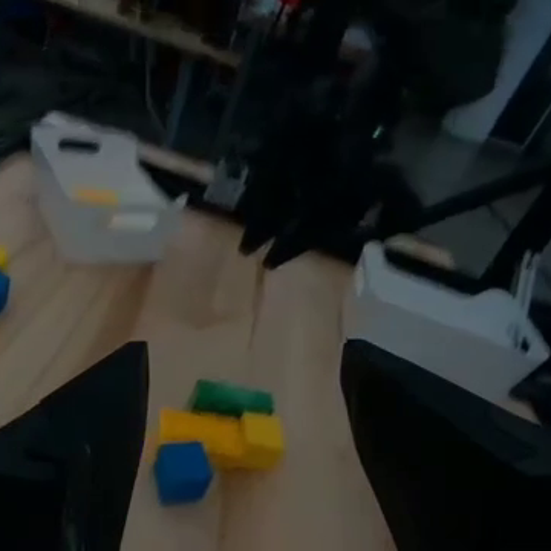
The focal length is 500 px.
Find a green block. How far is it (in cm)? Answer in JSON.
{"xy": [222, 398], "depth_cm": 39.1}
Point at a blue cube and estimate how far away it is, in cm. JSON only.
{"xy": [181, 469], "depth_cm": 32.9}
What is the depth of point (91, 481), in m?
0.070
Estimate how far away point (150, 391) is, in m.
0.419
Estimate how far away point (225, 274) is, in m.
0.607
